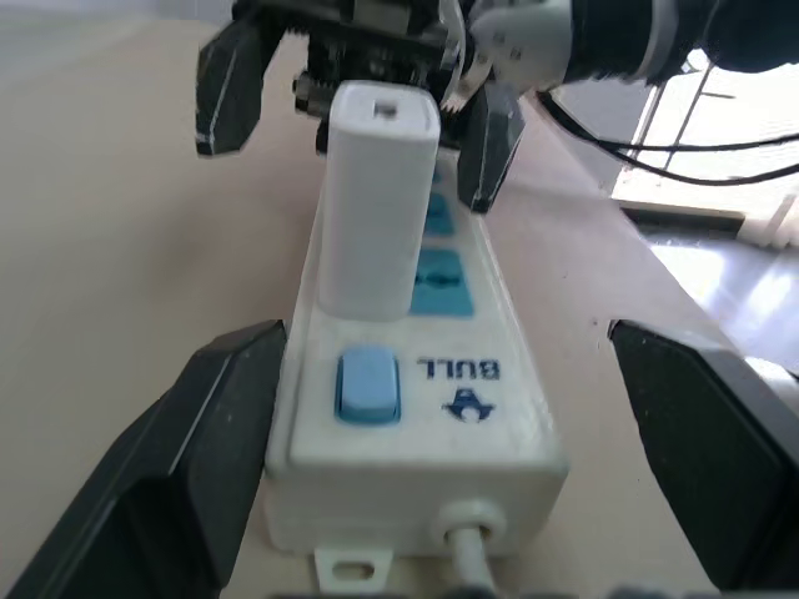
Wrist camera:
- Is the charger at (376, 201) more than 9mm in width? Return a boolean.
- True
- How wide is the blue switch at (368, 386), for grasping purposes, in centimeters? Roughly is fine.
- The span of the blue switch at (368, 386) from edge to edge is 1cm.
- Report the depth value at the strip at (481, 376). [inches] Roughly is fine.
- Relative to the camera, the strip at (481, 376) sits at a depth of 4in.
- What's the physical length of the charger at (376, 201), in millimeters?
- In real life, the charger at (376, 201) is about 53mm long.
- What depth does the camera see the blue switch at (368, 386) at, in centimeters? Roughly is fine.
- Seen from the camera, the blue switch at (368, 386) lies at a depth of 9cm.
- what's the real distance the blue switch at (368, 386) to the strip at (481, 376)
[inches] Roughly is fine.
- Straight-line distance, the blue switch at (368, 386) to the strip at (481, 376): 1in.
